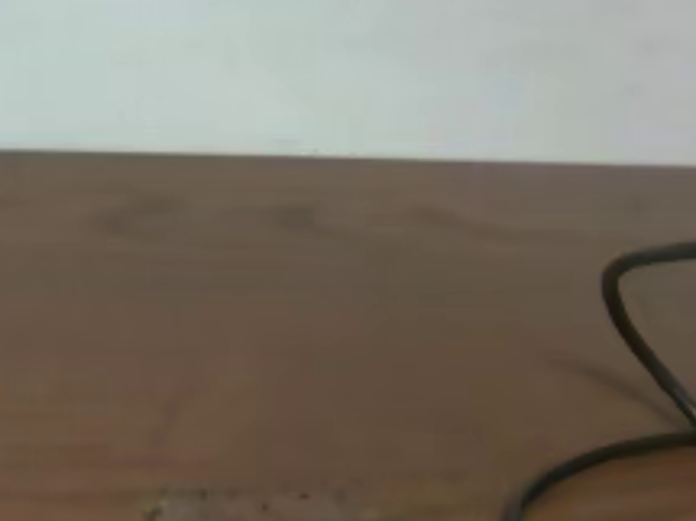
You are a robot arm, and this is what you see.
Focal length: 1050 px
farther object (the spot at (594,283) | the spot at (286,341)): spot at (594,283)
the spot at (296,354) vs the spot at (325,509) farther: spot at (296,354)
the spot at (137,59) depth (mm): 602
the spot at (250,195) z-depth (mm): 592
